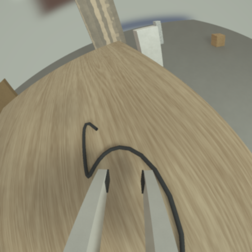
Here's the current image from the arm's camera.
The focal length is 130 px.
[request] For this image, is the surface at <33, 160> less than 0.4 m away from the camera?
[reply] Yes
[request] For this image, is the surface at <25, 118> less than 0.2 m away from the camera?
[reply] No
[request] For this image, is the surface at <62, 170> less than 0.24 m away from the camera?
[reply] Yes
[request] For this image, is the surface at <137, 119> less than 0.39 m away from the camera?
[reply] Yes
